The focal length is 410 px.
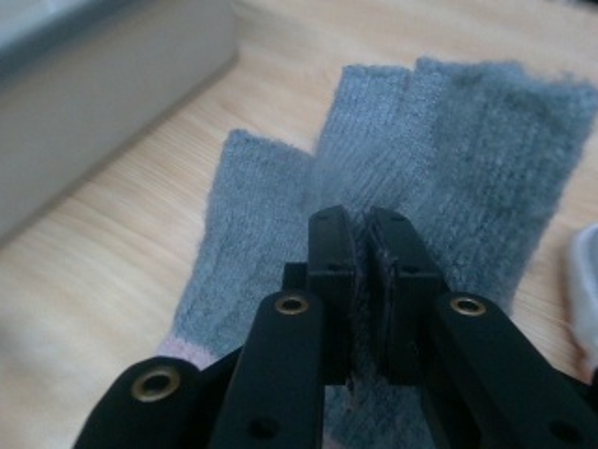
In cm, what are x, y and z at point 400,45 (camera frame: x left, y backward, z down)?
(-7.5, -29.6, -13.2)

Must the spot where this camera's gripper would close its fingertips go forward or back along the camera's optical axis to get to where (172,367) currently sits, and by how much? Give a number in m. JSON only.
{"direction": "back", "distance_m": 0.052}

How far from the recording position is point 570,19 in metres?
0.306

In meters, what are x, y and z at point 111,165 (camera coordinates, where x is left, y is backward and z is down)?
(0.112, -0.245, -0.035)

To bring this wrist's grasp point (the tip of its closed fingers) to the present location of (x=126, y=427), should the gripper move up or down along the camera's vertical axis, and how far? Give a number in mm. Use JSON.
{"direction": "down", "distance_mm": 16}

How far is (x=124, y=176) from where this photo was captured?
240mm

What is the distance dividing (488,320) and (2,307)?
22.0 cm

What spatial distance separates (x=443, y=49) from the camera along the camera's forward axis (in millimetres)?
292

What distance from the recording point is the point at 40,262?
0.693 ft

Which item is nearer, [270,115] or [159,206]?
[159,206]

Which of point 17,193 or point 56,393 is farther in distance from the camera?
point 17,193

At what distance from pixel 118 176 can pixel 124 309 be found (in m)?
0.085

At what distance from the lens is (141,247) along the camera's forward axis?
214mm

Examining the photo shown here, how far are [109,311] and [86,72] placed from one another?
0.117m

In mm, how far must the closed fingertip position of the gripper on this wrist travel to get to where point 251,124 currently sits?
169

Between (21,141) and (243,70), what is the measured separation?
14.9 centimetres

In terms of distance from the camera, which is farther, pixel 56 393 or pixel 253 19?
pixel 253 19

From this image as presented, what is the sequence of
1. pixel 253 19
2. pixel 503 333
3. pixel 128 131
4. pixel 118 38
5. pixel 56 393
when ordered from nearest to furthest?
pixel 503 333
pixel 56 393
pixel 118 38
pixel 128 131
pixel 253 19

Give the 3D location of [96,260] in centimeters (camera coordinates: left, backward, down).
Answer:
(10.3, -21.0, 1.9)

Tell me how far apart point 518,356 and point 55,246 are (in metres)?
0.225

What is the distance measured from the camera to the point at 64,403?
17.4cm

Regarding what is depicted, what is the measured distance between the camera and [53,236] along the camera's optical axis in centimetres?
22.0

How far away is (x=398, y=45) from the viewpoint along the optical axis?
0.973 ft

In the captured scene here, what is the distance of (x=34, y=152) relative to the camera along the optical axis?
20.3 cm

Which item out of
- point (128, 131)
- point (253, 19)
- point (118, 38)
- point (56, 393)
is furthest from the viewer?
point (253, 19)

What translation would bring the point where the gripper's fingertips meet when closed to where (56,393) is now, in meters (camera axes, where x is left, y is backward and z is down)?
(0.117, -0.064, 0.064)

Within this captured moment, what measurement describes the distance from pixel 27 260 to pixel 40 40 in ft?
0.354
